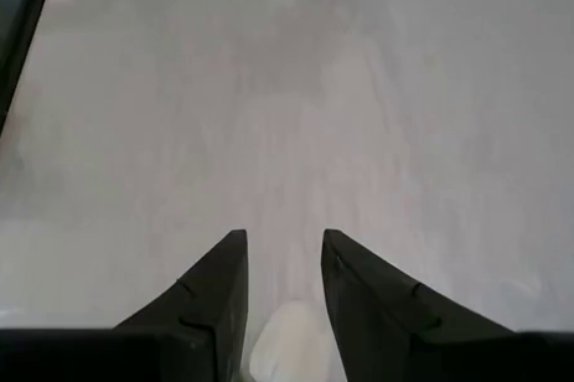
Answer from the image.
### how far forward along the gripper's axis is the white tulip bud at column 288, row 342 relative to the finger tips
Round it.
2 in

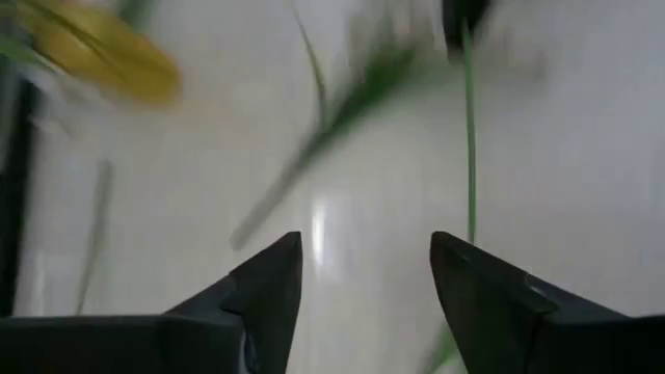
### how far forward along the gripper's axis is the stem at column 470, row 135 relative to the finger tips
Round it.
9 in

